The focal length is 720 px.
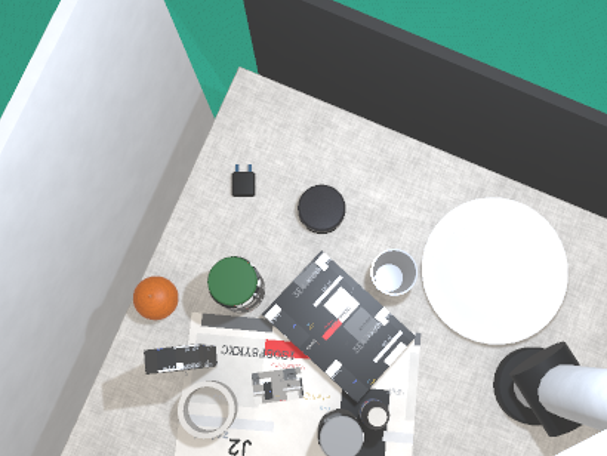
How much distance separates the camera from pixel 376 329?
4.061 ft

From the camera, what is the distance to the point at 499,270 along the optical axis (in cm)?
127.9

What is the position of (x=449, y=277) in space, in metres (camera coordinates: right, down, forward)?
(0.263, 0.089, 1.277)

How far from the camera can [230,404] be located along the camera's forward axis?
3.941 ft

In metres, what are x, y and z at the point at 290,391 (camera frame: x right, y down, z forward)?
(-0.022, 0.286, 1.249)

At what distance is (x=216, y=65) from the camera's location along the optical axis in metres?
2.354

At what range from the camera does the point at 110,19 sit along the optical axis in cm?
108.5

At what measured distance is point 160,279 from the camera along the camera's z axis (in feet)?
4.060

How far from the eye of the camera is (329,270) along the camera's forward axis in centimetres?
125.8

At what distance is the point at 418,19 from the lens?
237.2 centimetres

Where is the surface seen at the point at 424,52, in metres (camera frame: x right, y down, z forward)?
(0.193, -0.280, 1.152)

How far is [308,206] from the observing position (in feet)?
4.182
